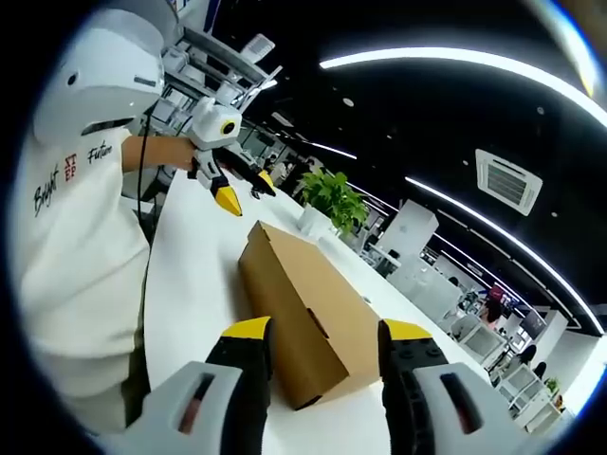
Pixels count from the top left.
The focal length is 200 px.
Q: Could you estimate how far pixel (477, 156) is from the camera? Give it in millimeters.
A: 1759
Q: Tell me how far into the scene the potted green plant at pixel (333, 199) sits, measured from the camera. Give it in millimeters. If it isn't there, say n/a.
A: 883
